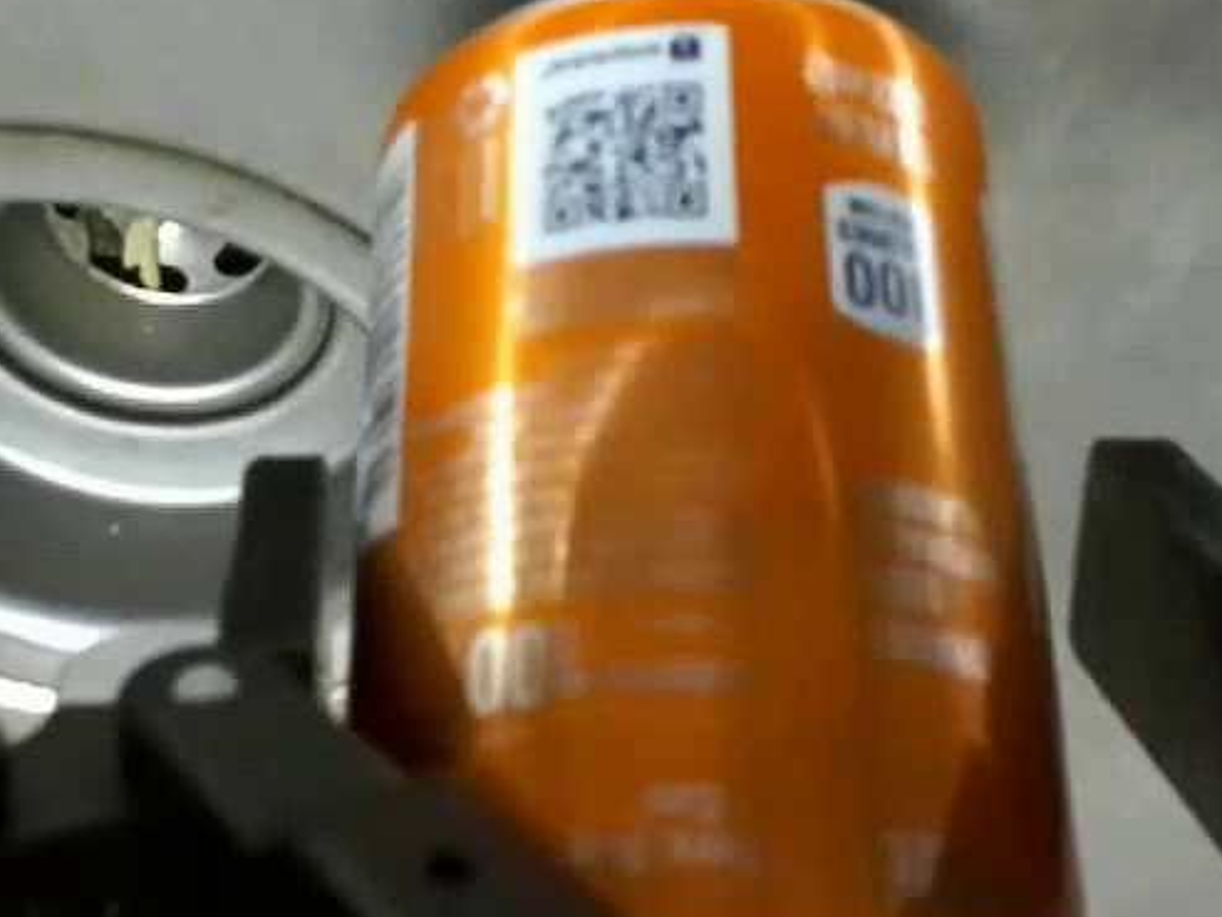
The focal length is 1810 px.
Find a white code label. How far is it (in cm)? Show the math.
Location: (615, 92)
Opposite edges: (511, 152), (731, 135)
Apparent size = sqrt((731 - 511)^2 + (152 - 135)^2) = 221 px
Actual size ≈ 1.8 cm
Distance = focal length * actual size / apparent size = 1810 * 1.8 / 221 = 14.7 cm
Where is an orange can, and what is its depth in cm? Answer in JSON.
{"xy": [705, 638], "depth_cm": 13.0}
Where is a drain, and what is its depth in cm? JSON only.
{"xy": [53, 303], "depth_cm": 28.0}
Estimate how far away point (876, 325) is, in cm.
14.2
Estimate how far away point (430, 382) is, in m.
0.152
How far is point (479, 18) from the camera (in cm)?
17.9
